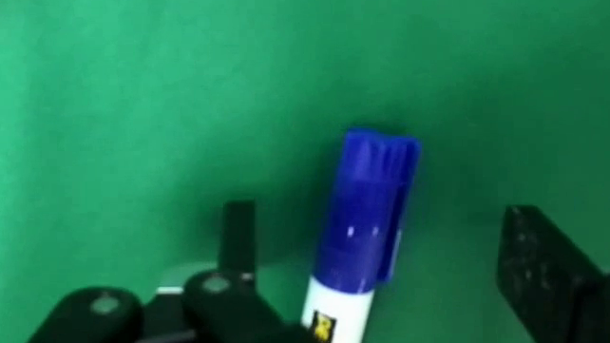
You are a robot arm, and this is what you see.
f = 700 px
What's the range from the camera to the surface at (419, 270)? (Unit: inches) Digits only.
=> 7.0
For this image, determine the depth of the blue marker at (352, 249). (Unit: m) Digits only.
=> 0.157
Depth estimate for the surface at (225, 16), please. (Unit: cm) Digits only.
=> 15.4
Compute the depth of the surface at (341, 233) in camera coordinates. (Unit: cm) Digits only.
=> 15.7
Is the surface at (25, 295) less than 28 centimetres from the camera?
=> Yes.
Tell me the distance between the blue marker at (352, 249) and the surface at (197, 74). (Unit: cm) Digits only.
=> 5.3
